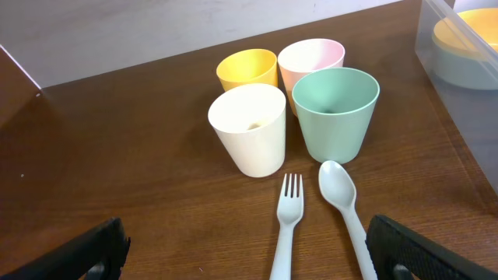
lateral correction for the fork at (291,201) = right
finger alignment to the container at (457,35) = right 199 millimeters; up 58 millimeters
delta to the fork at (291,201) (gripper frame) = right 42 millimeters; down 94 millimeters; forward 131 millimeters
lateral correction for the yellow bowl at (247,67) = left 4 millimeters
